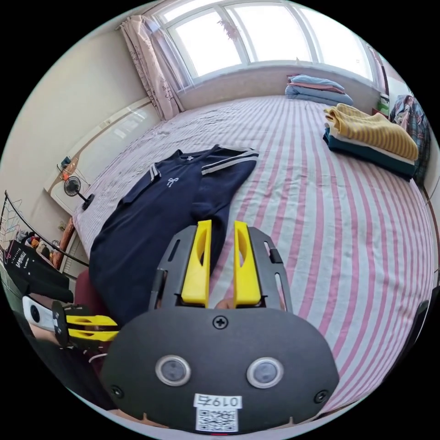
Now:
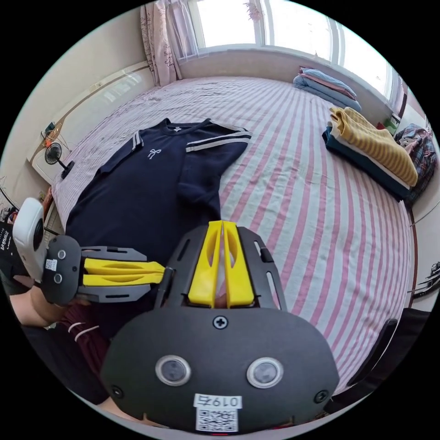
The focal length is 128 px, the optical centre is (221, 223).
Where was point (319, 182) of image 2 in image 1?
[330, 183]
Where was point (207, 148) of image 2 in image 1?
[220, 169]
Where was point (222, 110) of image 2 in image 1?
[227, 134]
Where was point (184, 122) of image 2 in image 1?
[195, 151]
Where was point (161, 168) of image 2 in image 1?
[180, 194]
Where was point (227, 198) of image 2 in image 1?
[245, 213]
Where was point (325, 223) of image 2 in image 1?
[343, 221]
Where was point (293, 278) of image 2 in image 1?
[321, 280]
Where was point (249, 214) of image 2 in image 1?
[268, 225]
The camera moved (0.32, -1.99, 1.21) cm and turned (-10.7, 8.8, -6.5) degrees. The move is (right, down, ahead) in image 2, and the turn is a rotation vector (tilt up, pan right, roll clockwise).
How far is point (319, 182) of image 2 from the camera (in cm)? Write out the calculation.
Same point in image 1: (330, 183)
Lens distortion: too large to triangulate
Depth by eye: about 28.0 cm
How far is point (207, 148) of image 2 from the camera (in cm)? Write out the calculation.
Same point in image 1: (220, 169)
Lens distortion: too large to triangulate
Depth by eye: about 35.7 cm
